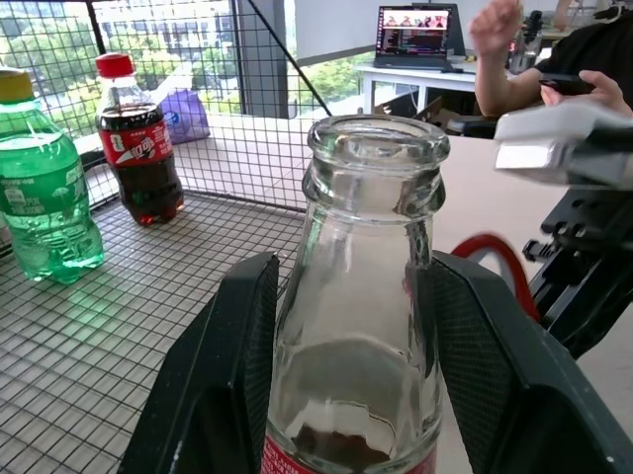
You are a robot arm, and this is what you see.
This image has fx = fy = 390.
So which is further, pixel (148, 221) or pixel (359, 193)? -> pixel (148, 221)
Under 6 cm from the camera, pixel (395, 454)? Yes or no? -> No
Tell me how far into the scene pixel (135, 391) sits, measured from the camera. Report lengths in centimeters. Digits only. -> 22.3
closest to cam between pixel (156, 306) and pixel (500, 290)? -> pixel (500, 290)
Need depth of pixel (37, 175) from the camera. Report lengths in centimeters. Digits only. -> 26.2
